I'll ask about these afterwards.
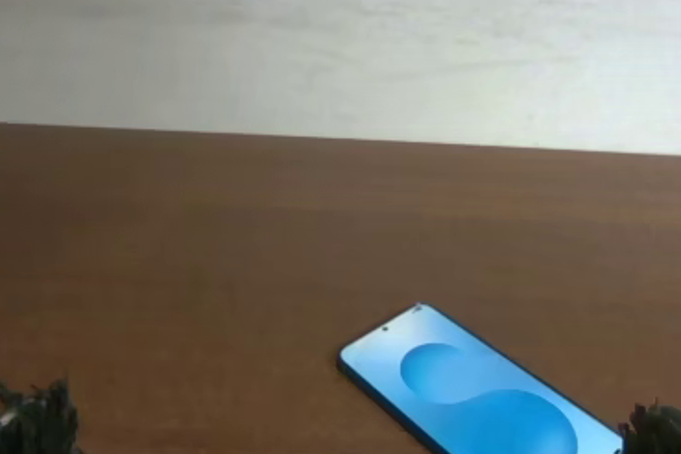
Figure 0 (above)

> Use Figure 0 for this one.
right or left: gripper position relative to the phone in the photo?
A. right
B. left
B
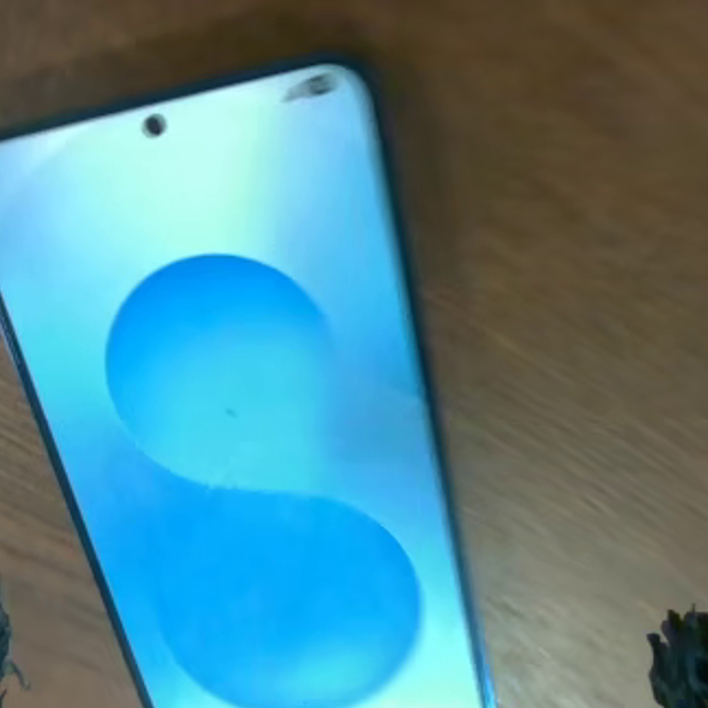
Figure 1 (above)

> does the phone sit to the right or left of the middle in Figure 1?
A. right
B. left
B
